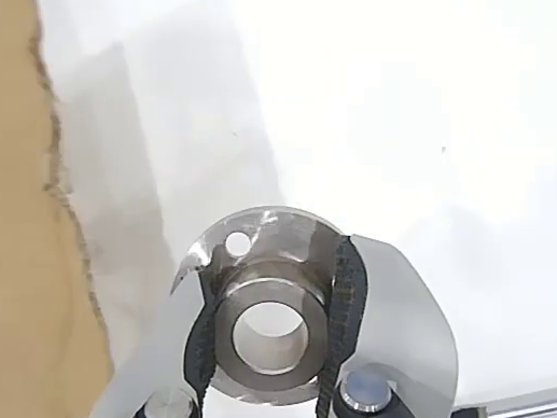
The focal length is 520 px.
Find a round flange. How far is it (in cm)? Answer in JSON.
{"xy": [266, 255], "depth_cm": 11.7}
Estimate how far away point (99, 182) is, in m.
0.362
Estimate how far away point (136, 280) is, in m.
0.348
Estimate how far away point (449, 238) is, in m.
0.273
